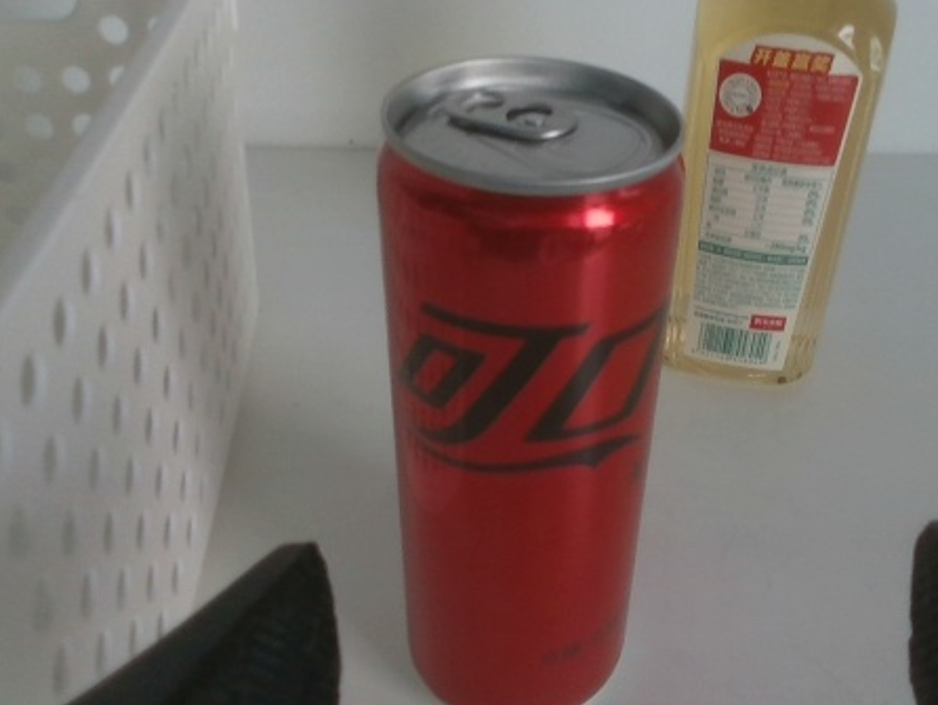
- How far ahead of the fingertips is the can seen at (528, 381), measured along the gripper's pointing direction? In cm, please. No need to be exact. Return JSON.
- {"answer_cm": 6}
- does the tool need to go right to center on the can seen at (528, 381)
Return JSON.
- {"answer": false}
